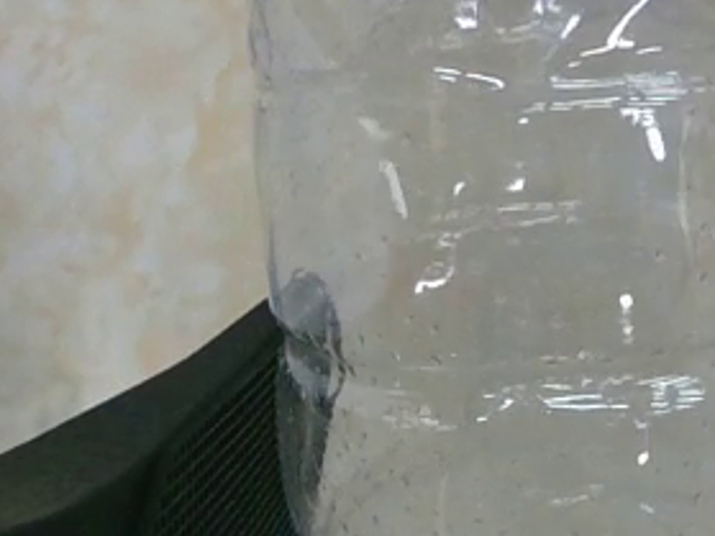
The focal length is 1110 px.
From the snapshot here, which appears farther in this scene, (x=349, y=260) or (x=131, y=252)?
(x=131, y=252)

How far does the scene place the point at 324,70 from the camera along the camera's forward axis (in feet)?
0.333

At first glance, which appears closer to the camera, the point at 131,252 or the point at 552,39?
the point at 552,39

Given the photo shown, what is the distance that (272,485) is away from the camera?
0.378 ft

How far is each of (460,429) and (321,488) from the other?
0.052ft

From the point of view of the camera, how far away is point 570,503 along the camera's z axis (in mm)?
101

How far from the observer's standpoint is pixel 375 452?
0.345 ft

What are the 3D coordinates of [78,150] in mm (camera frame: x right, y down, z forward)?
(-109, -48, 466)

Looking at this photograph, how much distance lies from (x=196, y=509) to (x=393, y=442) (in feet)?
0.064

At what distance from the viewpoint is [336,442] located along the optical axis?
0.108 m

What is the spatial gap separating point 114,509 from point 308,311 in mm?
34

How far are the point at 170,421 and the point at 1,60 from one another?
1.393 ft

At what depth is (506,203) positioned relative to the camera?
9.7 centimetres

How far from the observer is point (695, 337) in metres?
0.099

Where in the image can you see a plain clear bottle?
(544,178)

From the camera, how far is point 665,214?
0.096 metres

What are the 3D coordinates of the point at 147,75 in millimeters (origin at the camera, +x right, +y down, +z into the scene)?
(-82, -78, 463)
